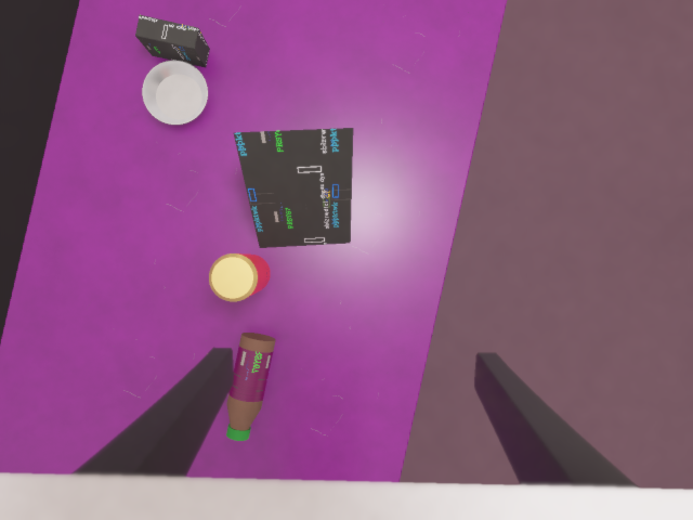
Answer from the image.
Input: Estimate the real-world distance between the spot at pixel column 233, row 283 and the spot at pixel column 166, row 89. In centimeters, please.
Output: Approximately 30.8 cm
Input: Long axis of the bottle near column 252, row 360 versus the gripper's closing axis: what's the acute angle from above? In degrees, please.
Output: Approximately 79°
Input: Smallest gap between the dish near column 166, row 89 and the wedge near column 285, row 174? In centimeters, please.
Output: Approximately 9.1 cm
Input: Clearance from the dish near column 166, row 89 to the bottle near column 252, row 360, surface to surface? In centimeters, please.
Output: Approximately 28.8 cm
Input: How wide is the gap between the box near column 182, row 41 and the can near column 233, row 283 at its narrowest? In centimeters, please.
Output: Approximately 26.2 cm
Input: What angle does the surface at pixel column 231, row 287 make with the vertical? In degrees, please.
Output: Approximately 90°
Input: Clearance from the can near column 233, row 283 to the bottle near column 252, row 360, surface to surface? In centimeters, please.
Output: Approximately 5.3 cm
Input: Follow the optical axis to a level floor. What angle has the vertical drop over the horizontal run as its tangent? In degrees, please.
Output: Approximately 87°
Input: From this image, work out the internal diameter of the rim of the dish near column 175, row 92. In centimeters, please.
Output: Approximately 8.3 cm
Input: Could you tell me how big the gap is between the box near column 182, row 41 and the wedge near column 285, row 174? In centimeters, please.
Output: Approximately 14.5 cm
